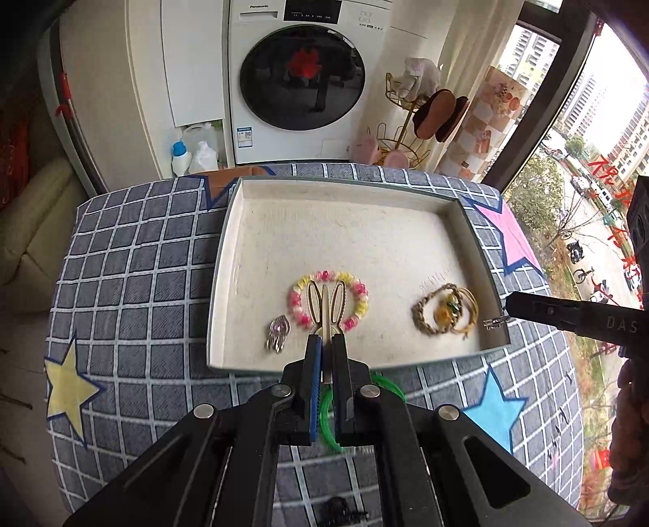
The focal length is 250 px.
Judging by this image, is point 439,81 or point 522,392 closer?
point 522,392

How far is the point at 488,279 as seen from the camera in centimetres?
25.1

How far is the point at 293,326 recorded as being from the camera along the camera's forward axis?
222mm

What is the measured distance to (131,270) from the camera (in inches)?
8.77

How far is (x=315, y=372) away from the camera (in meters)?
0.089

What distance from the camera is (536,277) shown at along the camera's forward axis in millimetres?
315

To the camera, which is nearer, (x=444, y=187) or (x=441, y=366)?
(x=441, y=366)

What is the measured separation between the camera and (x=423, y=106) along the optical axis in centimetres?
73.2

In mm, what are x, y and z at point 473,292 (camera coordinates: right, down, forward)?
(180, 18, 269)

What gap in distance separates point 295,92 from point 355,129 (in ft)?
1.159

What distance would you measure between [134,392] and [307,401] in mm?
211

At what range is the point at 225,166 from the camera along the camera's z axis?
1.109 m

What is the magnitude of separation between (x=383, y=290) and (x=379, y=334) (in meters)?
0.047

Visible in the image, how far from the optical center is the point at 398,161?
0.966 meters

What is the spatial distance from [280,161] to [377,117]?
0.517 m

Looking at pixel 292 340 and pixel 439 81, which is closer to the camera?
pixel 292 340

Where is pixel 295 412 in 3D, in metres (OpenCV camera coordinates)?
(-0.010, 0.042, 0.068)
